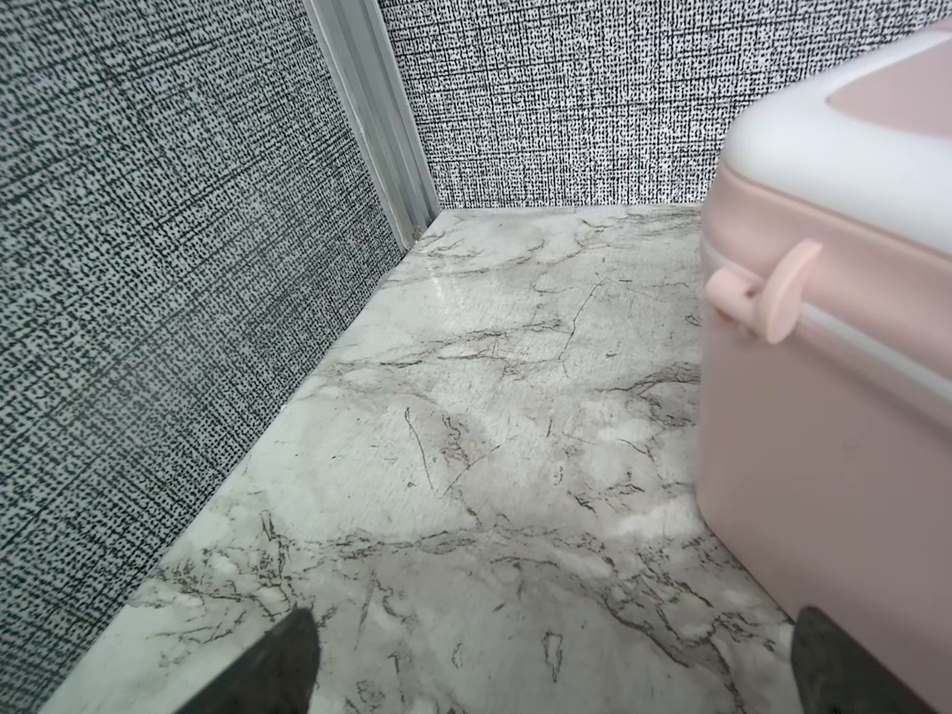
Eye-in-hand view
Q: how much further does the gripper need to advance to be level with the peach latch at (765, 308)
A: Only counting the approach direction, the peach latch at (765, 308) is forward of the fingertip plane by 36 mm.
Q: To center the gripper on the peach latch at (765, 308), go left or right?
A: With the gripper as reference, the peach latch at (765, 308) sits to the right.
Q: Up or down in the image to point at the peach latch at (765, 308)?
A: As shown by the wrist cam, the gripper reaches the peach latch at (765, 308) in aim by moving up.
